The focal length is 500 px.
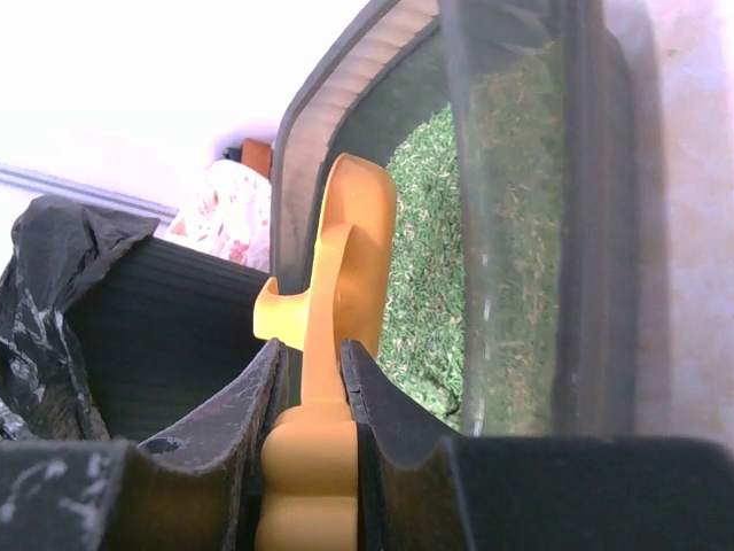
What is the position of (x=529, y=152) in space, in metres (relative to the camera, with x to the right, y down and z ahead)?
(0.060, -0.046, 0.188)

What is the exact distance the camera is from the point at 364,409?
3.54 inches

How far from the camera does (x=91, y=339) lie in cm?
34.7

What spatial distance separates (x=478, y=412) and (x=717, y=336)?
0.324 ft

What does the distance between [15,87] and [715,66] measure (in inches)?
33.98

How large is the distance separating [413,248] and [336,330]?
18.7 cm

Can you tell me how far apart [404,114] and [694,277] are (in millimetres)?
242

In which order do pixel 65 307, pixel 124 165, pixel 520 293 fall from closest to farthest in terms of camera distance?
pixel 520 293, pixel 65 307, pixel 124 165

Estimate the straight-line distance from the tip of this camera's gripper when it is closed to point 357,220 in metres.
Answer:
0.07

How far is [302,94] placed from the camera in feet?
1.11

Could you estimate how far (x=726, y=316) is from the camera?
0.629 feet

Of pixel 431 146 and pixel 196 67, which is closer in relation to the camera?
pixel 431 146

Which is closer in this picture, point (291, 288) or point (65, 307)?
point (65, 307)

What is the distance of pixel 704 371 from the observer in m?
0.19

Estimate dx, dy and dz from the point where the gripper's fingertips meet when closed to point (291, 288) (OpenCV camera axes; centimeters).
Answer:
(-4.3, -1.1, 22.9)

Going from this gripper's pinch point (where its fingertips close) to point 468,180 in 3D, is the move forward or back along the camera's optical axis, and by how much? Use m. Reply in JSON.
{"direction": "forward", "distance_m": 0.036}

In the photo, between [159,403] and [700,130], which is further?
[159,403]

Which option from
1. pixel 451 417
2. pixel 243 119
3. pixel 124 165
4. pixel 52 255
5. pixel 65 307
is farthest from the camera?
pixel 124 165

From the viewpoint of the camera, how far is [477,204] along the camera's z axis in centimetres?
18.1

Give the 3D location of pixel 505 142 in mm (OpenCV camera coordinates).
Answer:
(50, -48, 186)

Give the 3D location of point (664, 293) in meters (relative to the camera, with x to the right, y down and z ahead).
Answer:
(0.123, 0.007, 0.213)

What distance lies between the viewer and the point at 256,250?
603 millimetres

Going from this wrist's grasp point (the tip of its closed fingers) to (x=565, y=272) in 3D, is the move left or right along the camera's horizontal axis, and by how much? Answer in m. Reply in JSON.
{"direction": "right", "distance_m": 0.084}

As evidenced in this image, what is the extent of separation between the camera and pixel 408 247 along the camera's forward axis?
369mm

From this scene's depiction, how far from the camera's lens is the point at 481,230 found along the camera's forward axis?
17.9 cm

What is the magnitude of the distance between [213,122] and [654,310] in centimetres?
72.7

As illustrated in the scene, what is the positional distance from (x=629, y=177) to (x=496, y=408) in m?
0.13
